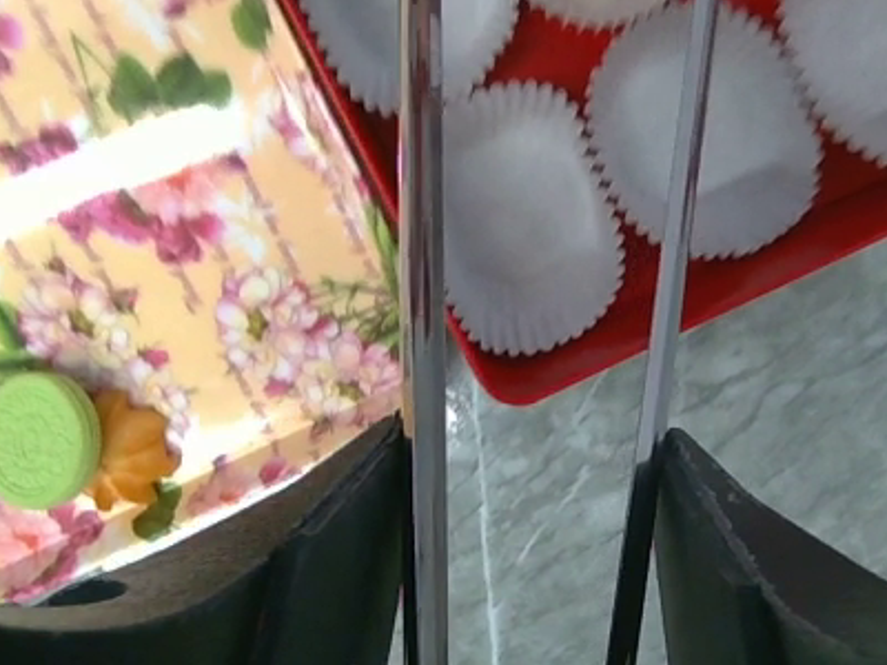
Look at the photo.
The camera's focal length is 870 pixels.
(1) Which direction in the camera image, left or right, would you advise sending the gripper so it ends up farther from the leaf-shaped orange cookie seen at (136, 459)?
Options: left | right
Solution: right
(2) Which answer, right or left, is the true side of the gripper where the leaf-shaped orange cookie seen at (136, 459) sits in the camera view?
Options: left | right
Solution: left
